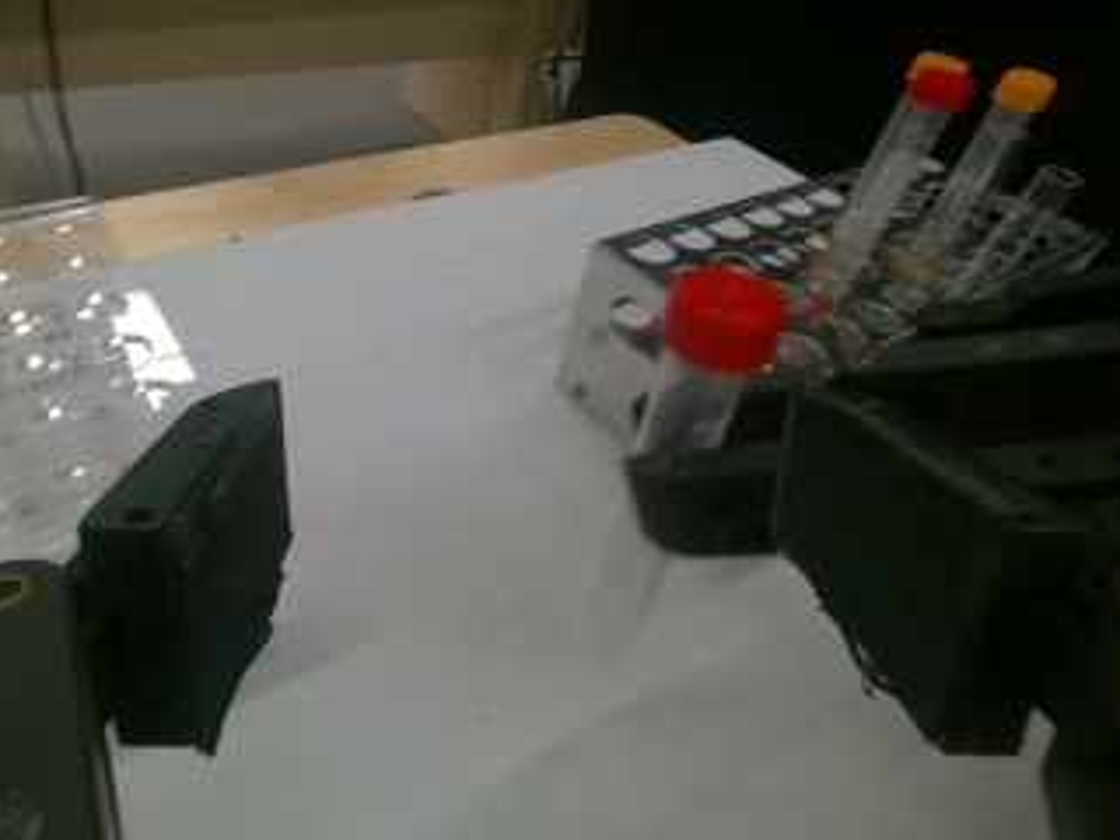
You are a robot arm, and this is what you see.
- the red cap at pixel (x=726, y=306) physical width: 0.019 m.
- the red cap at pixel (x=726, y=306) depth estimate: 0.131 m.
